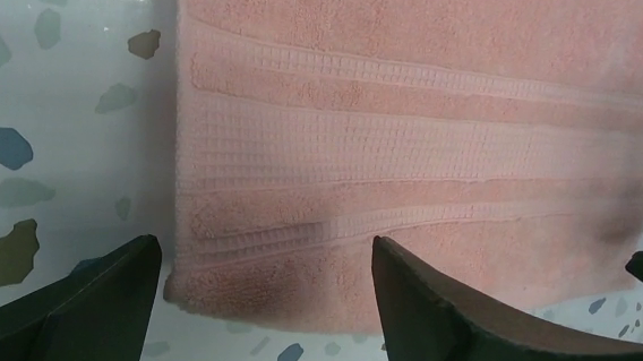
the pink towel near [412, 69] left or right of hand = right
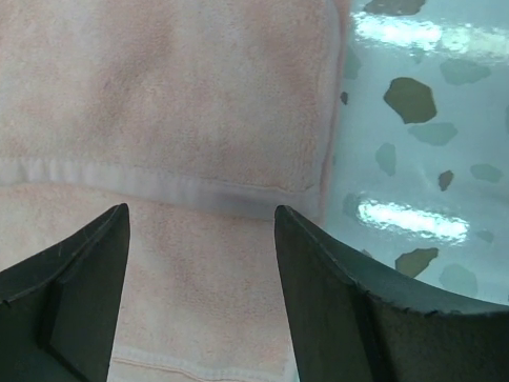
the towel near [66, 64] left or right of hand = left
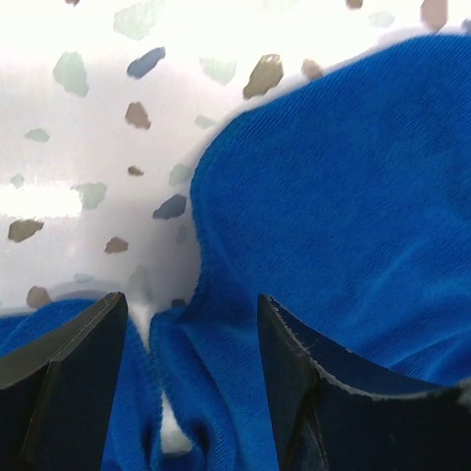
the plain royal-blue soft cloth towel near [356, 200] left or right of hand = right
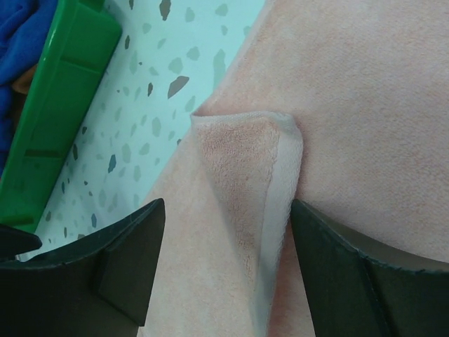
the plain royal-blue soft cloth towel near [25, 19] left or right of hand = left
